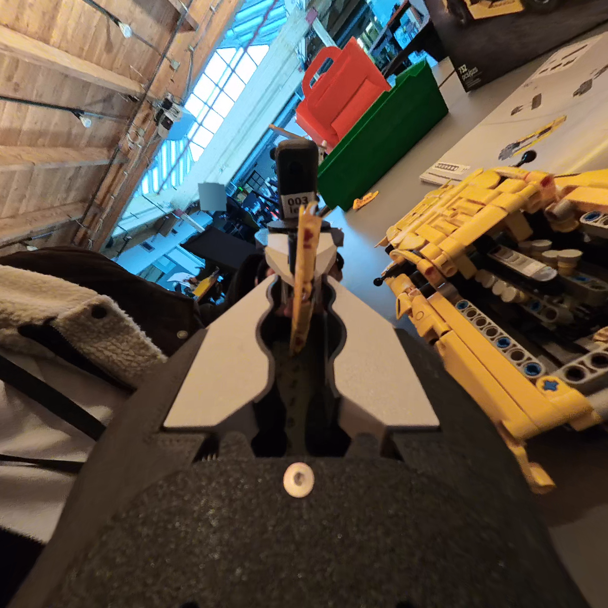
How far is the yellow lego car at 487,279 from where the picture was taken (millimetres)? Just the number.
142
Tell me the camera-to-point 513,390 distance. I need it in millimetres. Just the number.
94
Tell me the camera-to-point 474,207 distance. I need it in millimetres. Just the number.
145
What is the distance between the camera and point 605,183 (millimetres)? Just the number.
116
